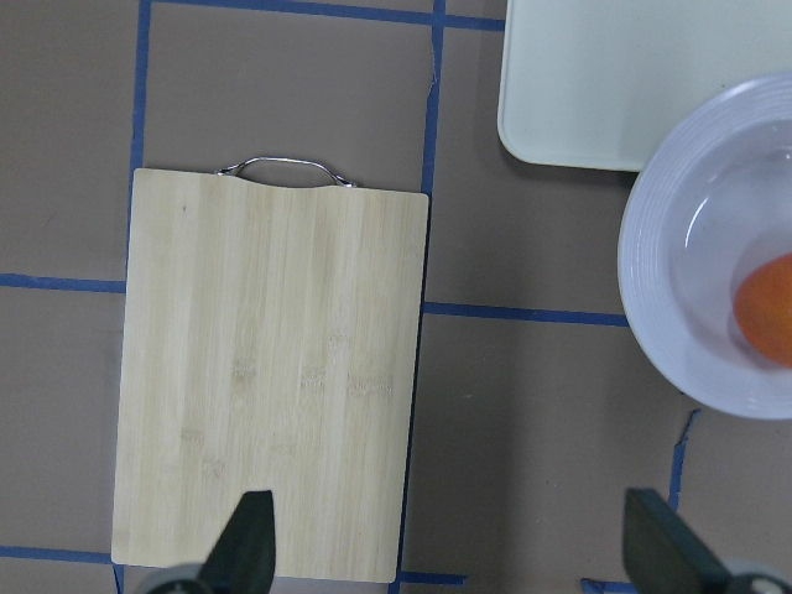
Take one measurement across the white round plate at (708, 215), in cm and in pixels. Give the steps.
True span ~ 22.0 cm
Opposite edges: (705, 103), (705, 404)
Span in pixels = 404 - 103 = 301 px
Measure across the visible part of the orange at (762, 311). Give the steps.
True span ~ 7.1 cm
Opposite edges: (762, 265), (762, 354)
Span in pixels = 354 - 265 = 89 px
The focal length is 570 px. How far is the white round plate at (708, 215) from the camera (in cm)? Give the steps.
Depth = focal length * true span / span in pixels = 570 * 22.0 / 301 = 41.7 cm
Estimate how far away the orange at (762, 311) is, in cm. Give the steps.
Depth = focal length * true span / span in pixels = 570 * 7.1 / 89 = 45.5 cm
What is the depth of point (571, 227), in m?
0.488
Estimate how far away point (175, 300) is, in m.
0.470
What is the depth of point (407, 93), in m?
0.477
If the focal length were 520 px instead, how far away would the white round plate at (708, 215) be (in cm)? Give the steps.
Depth = focal length * true span / span in pixels = 520 * 22.0 / 301 = 38.0 cm
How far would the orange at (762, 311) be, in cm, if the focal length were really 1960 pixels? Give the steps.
Depth = focal length * true span / span in pixels = 1960 * 7.1 / 89 = 156.4 cm
